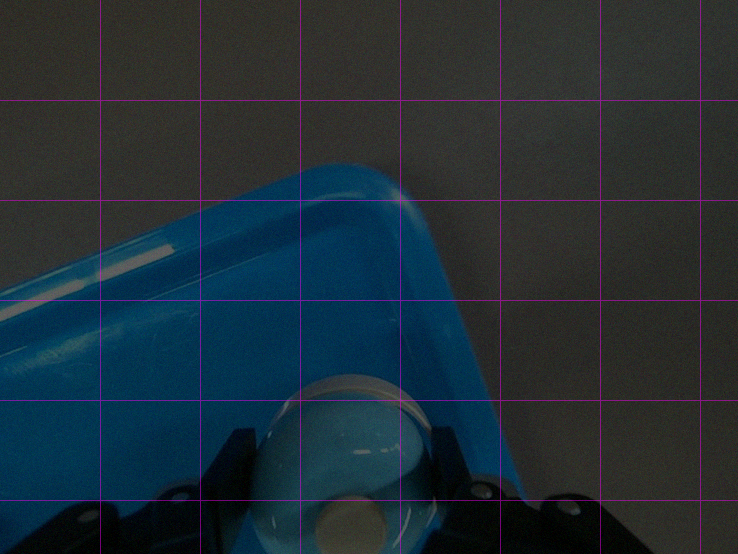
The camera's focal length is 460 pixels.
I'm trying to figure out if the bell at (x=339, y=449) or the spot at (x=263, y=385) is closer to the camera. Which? bell at (x=339, y=449)
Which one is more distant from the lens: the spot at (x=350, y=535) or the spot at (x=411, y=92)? spot at (x=411, y=92)
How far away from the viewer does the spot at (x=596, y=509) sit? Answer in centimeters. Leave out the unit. 10.3
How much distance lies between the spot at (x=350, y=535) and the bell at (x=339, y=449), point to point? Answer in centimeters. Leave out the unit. 2.2
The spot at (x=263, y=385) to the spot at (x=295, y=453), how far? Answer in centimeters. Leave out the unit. 9.8
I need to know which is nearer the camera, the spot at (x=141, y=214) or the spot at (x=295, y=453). spot at (x=295, y=453)
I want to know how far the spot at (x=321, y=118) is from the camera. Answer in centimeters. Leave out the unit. 21.2
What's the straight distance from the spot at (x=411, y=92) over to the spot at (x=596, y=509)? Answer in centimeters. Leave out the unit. 17.8
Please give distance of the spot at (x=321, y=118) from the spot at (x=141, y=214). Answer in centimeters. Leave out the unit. 9.7
